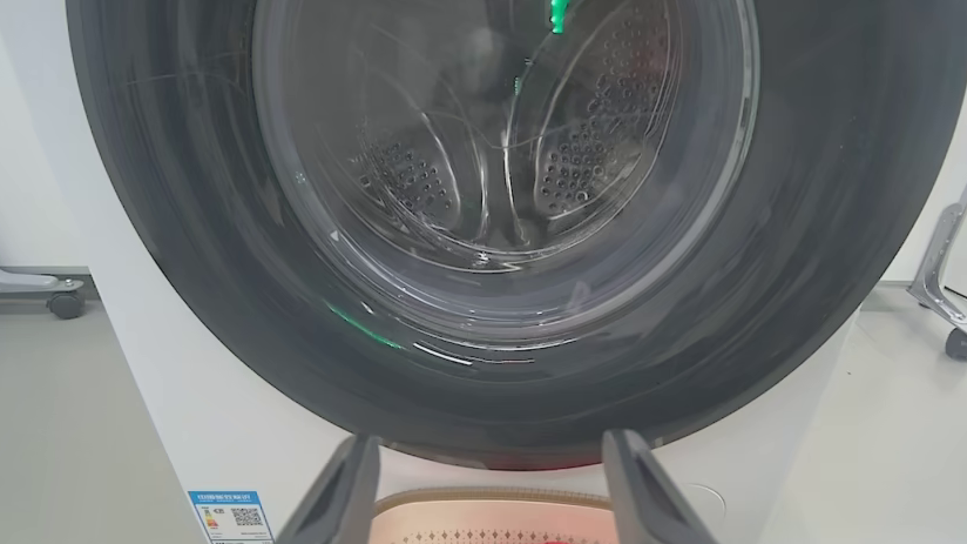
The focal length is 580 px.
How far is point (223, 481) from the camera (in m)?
0.520
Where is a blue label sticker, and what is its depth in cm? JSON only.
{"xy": [229, 510], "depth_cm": 54.1}
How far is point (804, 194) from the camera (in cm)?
33.5
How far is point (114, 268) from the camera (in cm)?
40.8
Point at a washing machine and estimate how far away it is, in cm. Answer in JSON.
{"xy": [495, 185], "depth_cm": 42.9}
